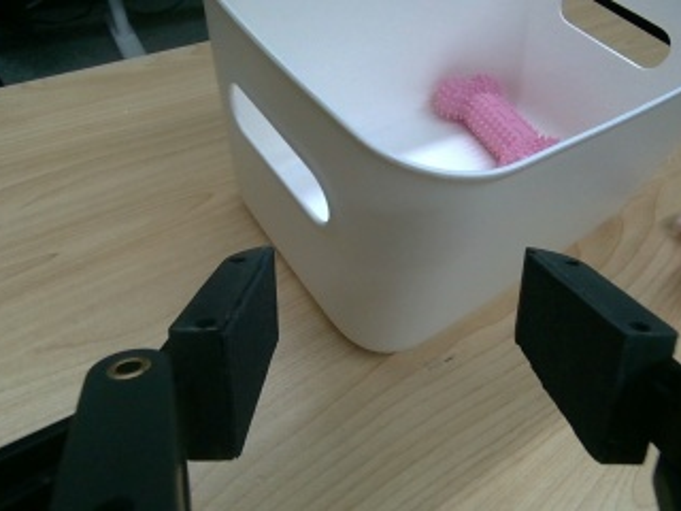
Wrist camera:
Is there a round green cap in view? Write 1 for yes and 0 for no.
0

